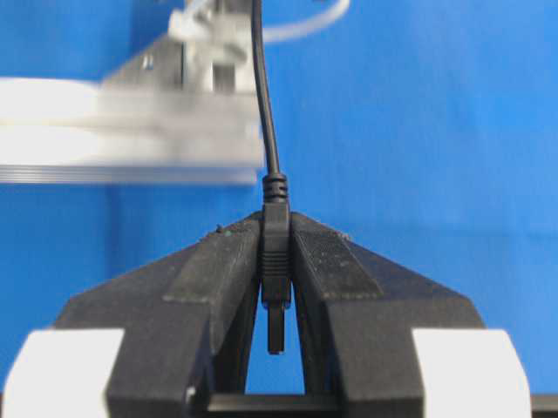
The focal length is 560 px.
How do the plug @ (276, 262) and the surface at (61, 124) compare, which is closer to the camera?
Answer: The plug @ (276, 262)
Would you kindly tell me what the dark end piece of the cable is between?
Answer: The gripper's two jaws
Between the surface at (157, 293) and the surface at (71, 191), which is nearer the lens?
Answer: The surface at (157, 293)
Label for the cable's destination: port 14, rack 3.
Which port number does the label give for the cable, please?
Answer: Port 14
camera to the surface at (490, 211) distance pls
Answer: 239 mm
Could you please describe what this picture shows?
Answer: A dark gripper with pale pads holds a thin black cable with a slim dark end piece, above a blue surface with a blurry white object at the upper left.
